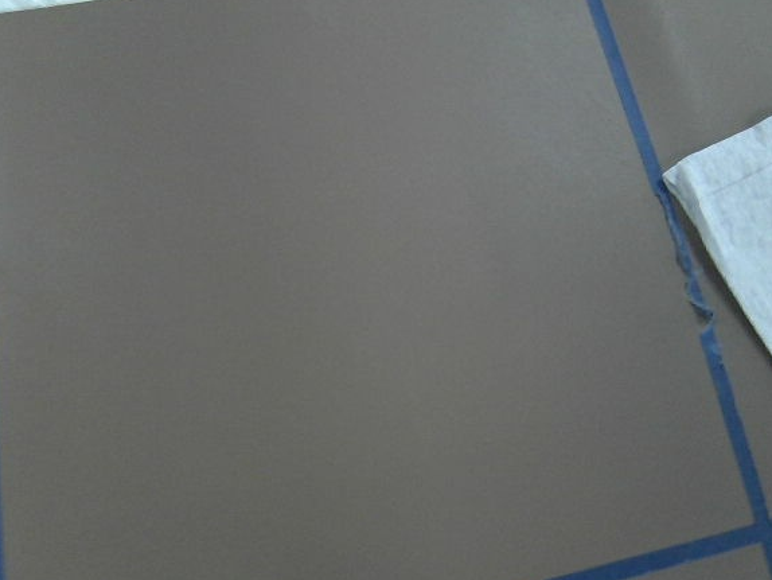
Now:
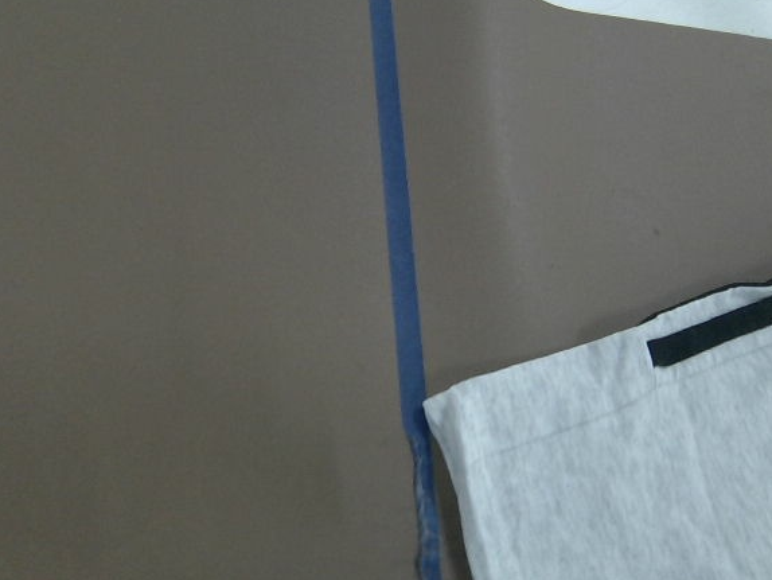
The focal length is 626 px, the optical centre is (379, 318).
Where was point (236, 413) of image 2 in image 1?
[562, 194]
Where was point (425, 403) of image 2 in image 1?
[663, 174]
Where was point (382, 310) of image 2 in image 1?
[626, 127]
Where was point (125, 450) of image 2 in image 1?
[513, 220]
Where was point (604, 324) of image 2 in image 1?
[760, 113]
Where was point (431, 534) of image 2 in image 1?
[682, 242]
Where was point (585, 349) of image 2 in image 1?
[752, 129]
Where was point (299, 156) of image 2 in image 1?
[556, 49]
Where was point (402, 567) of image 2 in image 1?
[670, 259]
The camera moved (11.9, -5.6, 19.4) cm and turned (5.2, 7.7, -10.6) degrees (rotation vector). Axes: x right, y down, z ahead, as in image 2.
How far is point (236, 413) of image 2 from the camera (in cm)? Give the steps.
In image 1: (562, 194)
Lens distortion: small
Corrected for the turn = (562, 194) rotated by (-5.2, -7.7, 10.6) degrees = (486, 281)
Parallax in x = 486 − 236 = 250 px
Pixels from centre = 486 − 379 = 107 px
Depth = (focal length × move right − pixels from centre × move ahead) ÷ parallax = (626 × 11.9 − 107 × 19.4) ÷ 250 = (7449.4 − 2075.8) ÷ 250 = 5373.6 ÷ 250 = 21.5 cm
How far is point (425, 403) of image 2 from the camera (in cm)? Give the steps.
In image 1: (663, 174)
Lens distortion: small
Corrected for the turn = (663, 174) rotated by (-5.2, -7.7, 10.6) degrees = (579, 282)
Parallax in x = 579 − 425 = 154 px
Pixels from centre = 579 − 379 = 200 px
Depth = (focal length × move right − pixels from centre × move ahead) ÷ parallax = (626 × 11.9 − 200 × 19.4) ÷ 154 = (7449.4 − 3880) ÷ 154 = 3569.4 ÷ 154 = 23.2 cm
